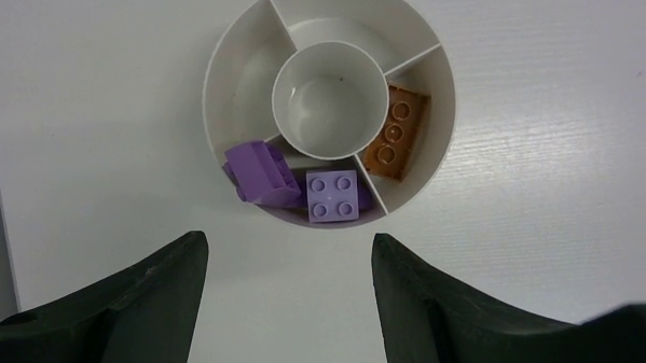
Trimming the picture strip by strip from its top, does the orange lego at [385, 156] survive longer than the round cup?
yes
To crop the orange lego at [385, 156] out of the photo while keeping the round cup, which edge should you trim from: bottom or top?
bottom
